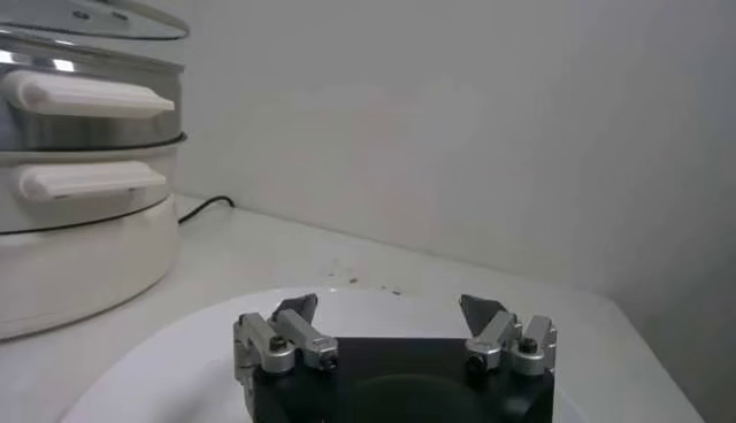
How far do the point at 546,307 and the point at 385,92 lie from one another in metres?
0.365

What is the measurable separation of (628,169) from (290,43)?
0.510 meters

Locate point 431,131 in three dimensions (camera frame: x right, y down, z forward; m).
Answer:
(0.086, -0.118, 0.545)

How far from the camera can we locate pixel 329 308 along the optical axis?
36.9cm

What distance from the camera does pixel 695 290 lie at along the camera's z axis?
1.632 feet

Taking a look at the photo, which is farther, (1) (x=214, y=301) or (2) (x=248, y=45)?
(2) (x=248, y=45)

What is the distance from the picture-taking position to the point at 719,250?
47.8 centimetres

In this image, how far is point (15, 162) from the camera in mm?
244

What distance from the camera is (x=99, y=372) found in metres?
0.270

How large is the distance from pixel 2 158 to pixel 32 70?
0.059 m

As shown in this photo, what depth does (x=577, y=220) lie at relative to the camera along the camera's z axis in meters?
0.517

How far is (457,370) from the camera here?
14.4 cm

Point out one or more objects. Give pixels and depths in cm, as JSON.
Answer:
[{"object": "empty white plate", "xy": [174, 351], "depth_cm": 26.9}]

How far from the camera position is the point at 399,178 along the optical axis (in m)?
0.576

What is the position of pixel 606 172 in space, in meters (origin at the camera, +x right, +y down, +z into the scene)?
(0.309, -0.053, 0.493)

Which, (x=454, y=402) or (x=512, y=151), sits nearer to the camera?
(x=454, y=402)

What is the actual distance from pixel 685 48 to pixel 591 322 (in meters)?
0.341

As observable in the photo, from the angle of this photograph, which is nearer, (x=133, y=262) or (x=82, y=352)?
(x=82, y=352)
